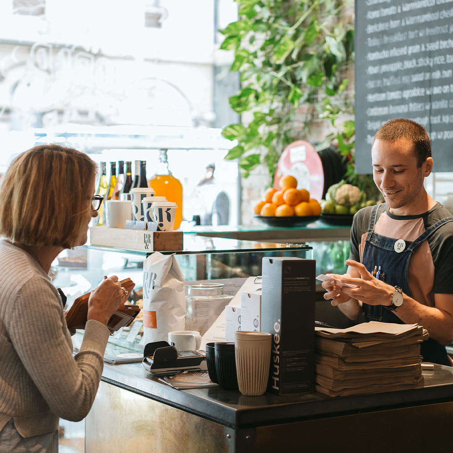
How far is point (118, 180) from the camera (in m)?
2.424
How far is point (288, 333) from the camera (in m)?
1.365
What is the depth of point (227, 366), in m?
1.402
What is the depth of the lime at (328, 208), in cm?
368.4
